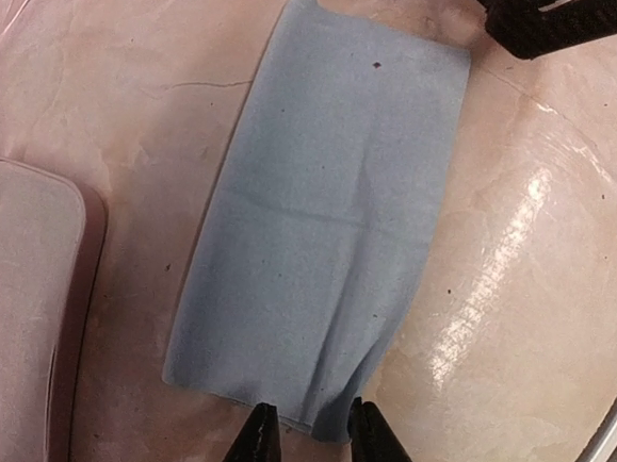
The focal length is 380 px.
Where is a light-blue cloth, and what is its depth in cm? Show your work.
Location: (303, 281)
Edge pixels: (219, 181), (426, 255)
Size in the image = sqrt((426 - 219)^2 + (255 - 181)^2) = 220 px
Real size: about 6.8 cm
Depth = focal length * real size / size in the image = 380 * 6.8 / 220 = 11.7 cm
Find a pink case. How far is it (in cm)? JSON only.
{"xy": [35, 225], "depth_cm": 12.1}
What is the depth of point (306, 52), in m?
0.118
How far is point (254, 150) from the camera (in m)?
0.116
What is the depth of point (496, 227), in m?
0.107
